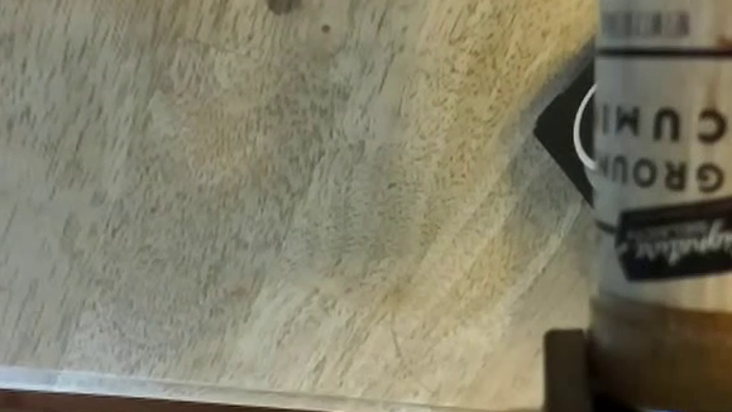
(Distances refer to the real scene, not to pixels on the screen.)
Now find how far pixel column 569, row 394 is from pixel column 402, row 399.
Answer:
approx. 37.1 centimeters
is pixel column 402, row 399 more distant from the lens than pixel column 243, row 30
Answer yes or no.
Answer:
yes
Is pixel column 134, row 388 more than 27 centimeters from where the picture was taken? Answer yes or no.
Answer:
yes
depth of pixel column 324, row 327
Answer:
approx. 45.0 centimeters
How far away does pixel column 79, row 204 sit from the point where this was shot?
Answer:
approx. 37.8 centimeters
please estimate depth for pixel column 444, row 319
Answer:
approx. 46.4 centimeters
